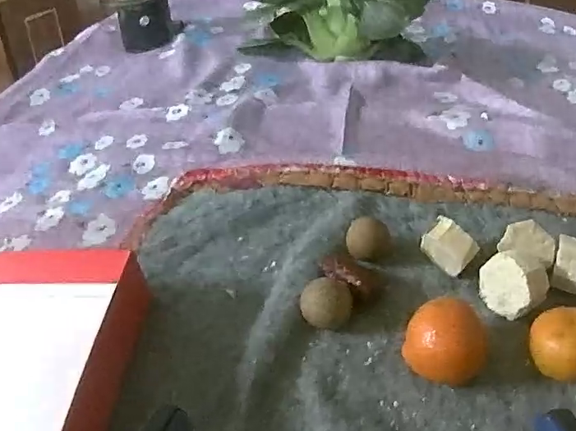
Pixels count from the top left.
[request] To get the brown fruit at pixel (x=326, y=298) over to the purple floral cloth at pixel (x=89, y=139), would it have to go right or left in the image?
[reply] Left
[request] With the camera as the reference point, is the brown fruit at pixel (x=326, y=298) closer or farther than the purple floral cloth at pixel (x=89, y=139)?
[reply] Closer
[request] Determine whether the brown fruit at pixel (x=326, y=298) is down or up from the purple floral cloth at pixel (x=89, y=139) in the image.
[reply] Down
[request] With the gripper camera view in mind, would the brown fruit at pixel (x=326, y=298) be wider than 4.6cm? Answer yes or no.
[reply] No
